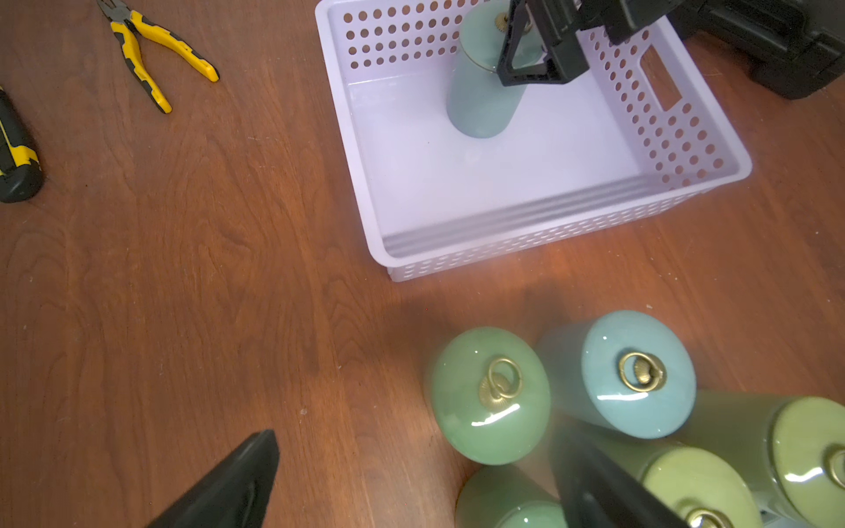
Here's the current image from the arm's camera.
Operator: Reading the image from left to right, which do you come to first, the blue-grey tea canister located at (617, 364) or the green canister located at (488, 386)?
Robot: The green canister
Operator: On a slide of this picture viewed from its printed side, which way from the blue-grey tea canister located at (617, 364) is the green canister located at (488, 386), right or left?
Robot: Left
